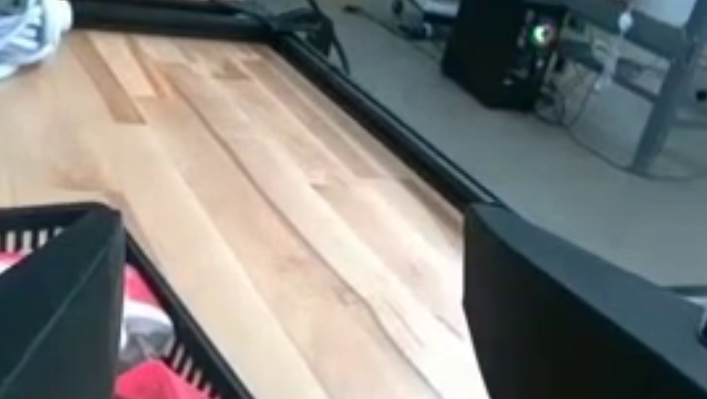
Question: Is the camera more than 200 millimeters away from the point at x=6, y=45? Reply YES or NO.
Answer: YES.

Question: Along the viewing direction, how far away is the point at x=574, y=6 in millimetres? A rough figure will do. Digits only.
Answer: 3361

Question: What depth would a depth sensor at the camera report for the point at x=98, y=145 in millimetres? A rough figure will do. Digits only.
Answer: 541

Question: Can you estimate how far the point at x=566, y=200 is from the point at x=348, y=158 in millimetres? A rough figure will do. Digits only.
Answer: 2253

